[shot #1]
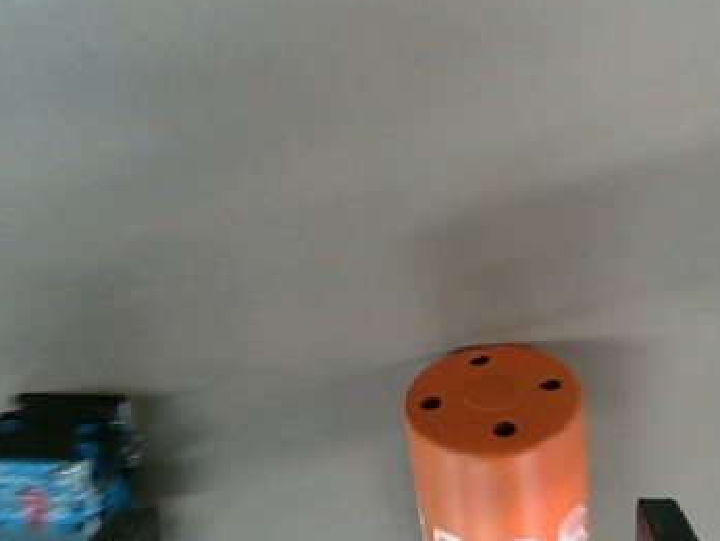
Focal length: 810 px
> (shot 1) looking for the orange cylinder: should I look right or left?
right
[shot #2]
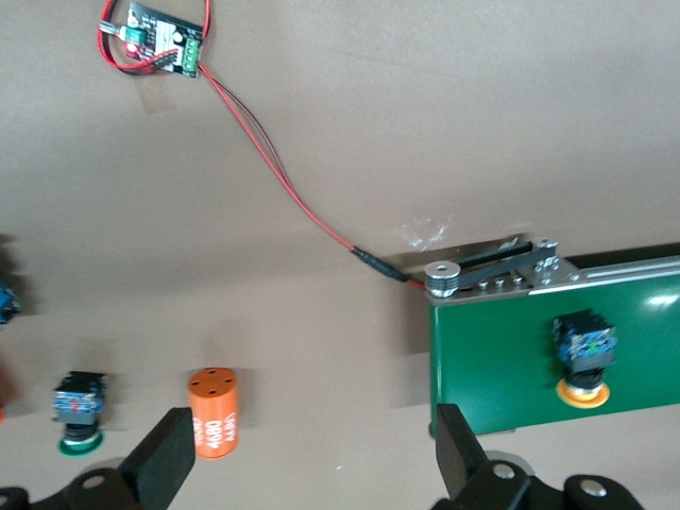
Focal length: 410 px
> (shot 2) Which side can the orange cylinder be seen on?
left
